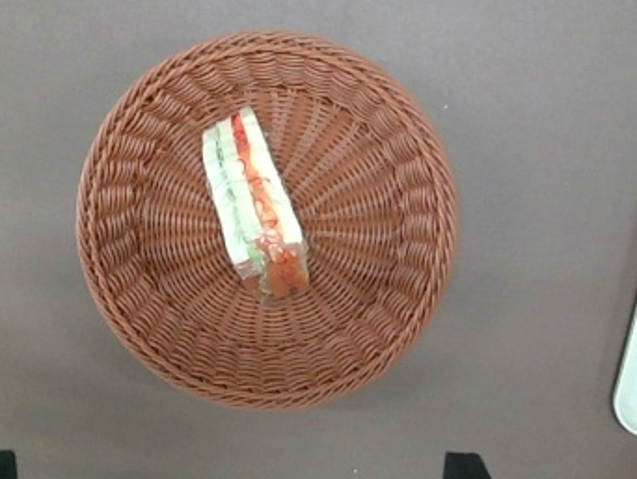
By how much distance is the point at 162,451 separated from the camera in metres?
0.646

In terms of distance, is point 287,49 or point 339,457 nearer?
point 287,49

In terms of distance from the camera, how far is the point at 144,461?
64.7cm

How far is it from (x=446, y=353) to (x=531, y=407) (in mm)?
91

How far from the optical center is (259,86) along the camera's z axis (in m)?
0.572

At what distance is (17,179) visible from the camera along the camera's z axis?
0.601 m

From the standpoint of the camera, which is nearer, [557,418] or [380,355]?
[380,355]

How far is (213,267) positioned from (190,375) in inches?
3.55

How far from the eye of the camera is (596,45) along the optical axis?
1.916ft

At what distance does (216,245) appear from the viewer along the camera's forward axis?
1.960ft

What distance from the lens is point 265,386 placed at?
587 millimetres

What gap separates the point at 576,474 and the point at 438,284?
0.778ft

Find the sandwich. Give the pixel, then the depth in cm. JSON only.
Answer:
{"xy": [252, 202], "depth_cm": 50.2}

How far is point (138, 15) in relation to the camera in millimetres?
578

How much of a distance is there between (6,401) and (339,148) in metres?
0.373

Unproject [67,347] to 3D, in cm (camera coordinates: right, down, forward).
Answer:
(-22.1, 9.5, 62.8)

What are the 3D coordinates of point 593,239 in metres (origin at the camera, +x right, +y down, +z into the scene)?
(0.229, 0.000, 0.613)

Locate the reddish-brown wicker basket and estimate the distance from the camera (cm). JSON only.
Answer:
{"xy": [377, 315], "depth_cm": 59.4}

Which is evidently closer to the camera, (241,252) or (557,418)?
(241,252)
